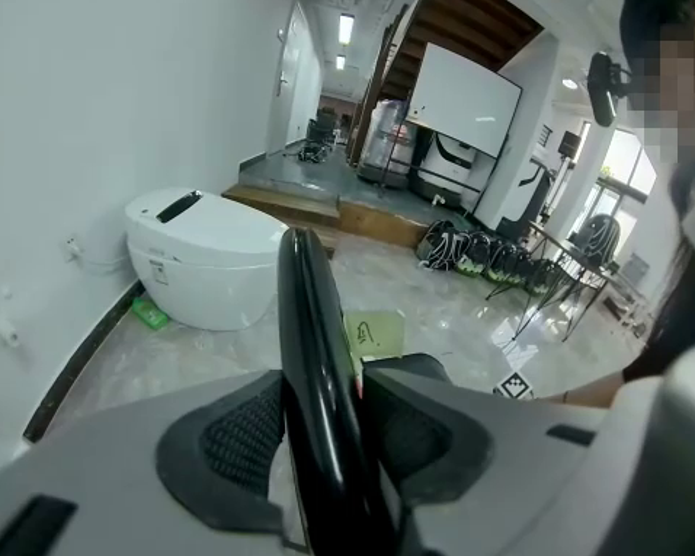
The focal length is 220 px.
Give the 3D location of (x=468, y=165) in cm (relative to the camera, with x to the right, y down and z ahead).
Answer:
(165.6, -147.0, 256.6)

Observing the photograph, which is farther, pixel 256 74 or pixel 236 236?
pixel 256 74

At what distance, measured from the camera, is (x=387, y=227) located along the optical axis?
2.057 meters

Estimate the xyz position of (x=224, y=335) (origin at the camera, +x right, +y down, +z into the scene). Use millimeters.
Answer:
(-558, 274, 908)

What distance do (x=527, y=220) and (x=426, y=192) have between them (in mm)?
1439

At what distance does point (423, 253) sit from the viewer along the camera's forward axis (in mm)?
1965

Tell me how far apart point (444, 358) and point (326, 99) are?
23.128 ft

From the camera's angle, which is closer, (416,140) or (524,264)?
(524,264)

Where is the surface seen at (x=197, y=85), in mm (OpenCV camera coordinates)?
(-847, -1115, 818)

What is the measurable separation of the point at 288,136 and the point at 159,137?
3.311 m

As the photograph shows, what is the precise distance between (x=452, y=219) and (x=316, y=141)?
4.432 m

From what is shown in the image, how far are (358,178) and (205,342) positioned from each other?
8.933ft

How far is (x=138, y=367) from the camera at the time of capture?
63.8cm

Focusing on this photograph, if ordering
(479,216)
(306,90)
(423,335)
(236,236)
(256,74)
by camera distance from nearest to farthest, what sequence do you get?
(236,236), (423,335), (256,74), (479,216), (306,90)

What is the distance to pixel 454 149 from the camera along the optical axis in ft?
7.972

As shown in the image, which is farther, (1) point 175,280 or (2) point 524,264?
(2) point 524,264

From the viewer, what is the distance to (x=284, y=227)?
0.881 metres

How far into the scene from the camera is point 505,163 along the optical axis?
212.2cm

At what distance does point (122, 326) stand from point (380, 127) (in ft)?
10.367

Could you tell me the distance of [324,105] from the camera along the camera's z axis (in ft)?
17.417

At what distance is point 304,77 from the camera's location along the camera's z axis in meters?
3.314

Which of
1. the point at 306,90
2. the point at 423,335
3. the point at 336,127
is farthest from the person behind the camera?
the point at 336,127

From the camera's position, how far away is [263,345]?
0.935m
